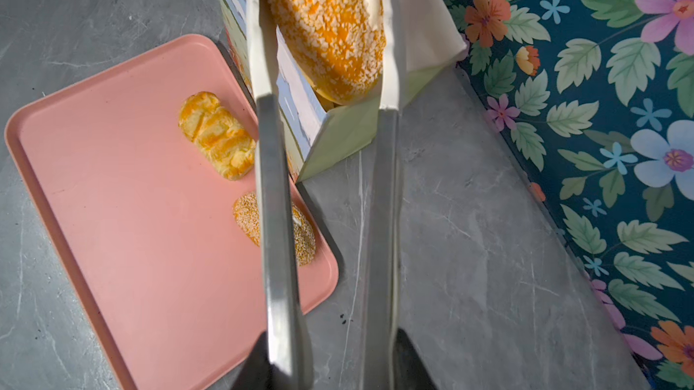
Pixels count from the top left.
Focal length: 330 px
Operator: Give the true size of the pastry at pixel column 213, row 129 along its longest axis.
[A] 1.3 cm
[B] 2.7 cm
[C] 5.5 cm
[D] 11.2 cm
Robot: [D] 11.2 cm
Operator: What's the grasp width for the pastry at pixel column 213, row 129?
[A] 2.9 cm
[B] 1.5 cm
[C] 5.7 cm
Robot: [C] 5.7 cm
Operator: Give me the range from the camera to the pink tray at pixel column 161, row 260.
[A] 18.4 cm
[B] 40.4 cm
[C] 8.4 cm
[D] 88.6 cm
Robot: [B] 40.4 cm
